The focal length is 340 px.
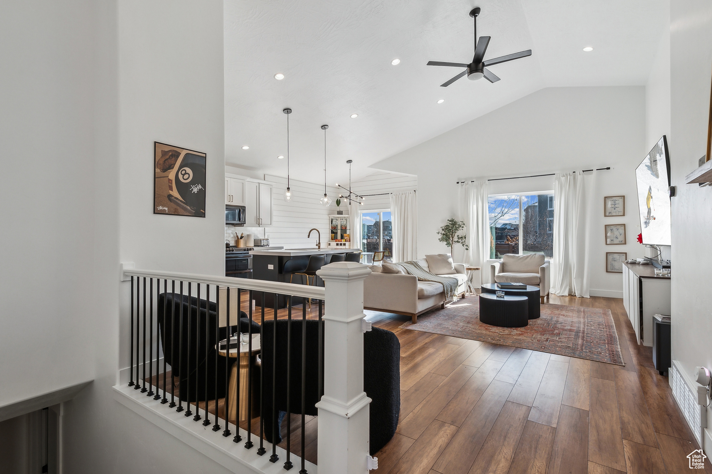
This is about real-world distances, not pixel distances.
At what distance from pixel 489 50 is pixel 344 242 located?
5483mm

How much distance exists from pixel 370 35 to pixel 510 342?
4018 millimetres

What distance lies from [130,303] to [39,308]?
635mm

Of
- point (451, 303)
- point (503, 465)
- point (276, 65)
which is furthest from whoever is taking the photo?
point (451, 303)

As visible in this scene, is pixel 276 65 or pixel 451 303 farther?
pixel 451 303

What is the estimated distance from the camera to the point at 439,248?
8.04m

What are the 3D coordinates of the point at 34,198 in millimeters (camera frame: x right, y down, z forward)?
(-2224, -264, 2355)

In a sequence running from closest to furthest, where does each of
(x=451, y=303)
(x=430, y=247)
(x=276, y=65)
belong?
(x=276, y=65), (x=451, y=303), (x=430, y=247)

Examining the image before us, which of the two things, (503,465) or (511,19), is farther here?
(511,19)

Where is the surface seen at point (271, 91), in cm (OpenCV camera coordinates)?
(-123, -212, 496)

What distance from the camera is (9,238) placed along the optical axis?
7.40 feet

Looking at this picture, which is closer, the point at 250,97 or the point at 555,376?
the point at 555,376

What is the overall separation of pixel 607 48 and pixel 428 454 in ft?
19.4

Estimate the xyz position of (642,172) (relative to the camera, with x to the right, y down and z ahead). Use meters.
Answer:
(3.89, -0.88, 4.61)

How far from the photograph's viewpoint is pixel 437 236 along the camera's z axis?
8070mm

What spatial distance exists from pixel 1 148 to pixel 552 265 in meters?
7.85

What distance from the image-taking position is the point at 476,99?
664 centimetres

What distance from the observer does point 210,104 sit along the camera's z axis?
9.75ft

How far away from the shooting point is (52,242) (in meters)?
2.44

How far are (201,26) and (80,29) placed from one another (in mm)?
862

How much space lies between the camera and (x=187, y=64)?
2799 mm

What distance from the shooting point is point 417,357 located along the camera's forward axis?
3281mm

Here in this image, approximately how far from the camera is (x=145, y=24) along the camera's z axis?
2.51 m
